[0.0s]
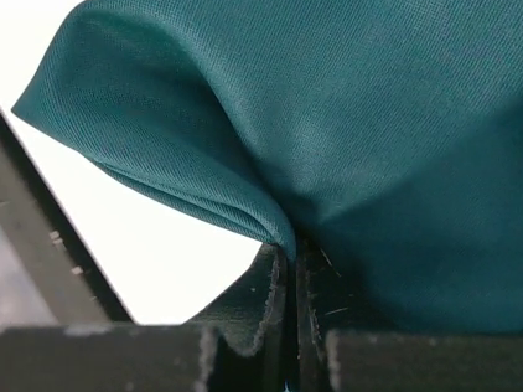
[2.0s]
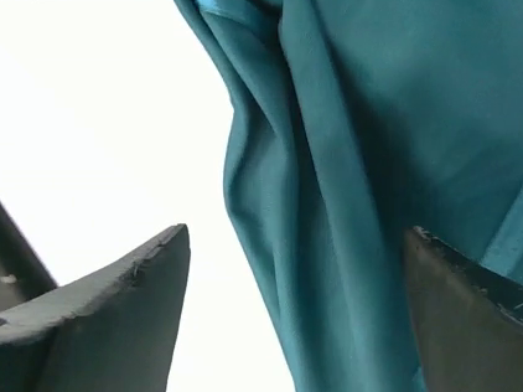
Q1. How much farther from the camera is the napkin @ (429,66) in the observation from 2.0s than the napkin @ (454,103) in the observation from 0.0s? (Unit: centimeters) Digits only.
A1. 5.5

